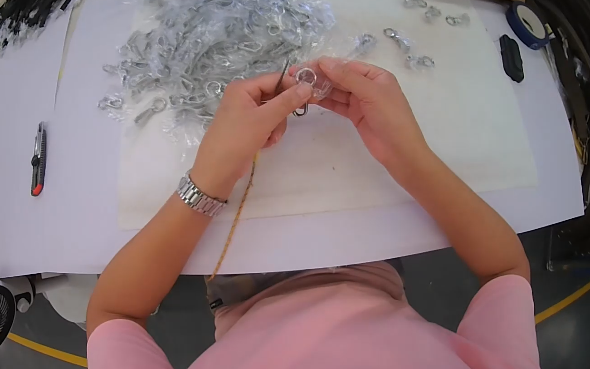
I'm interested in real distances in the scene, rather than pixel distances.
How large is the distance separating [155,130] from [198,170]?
0.167 meters

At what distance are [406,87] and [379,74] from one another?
0.435 ft

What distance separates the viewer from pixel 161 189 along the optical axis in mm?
356

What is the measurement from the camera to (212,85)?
14.14 inches

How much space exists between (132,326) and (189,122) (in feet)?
0.923

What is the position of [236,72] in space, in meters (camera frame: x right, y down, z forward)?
(-0.076, -0.154, 0.354)

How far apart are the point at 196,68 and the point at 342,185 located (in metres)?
0.261

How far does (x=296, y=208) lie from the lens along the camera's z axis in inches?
13.99

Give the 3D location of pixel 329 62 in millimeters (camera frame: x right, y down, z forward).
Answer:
(41, -133, 284)

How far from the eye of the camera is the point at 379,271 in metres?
0.509

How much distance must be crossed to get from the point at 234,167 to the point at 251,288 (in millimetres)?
294

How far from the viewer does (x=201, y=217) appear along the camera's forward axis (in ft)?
0.959

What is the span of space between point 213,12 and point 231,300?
494 mm

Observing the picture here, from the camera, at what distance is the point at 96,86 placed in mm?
393

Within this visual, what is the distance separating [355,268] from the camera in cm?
48.4

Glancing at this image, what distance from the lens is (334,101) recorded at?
13.72 inches

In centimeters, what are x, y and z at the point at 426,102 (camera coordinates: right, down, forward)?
(20.6, -12.7, 38.4)

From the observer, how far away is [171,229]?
276 millimetres
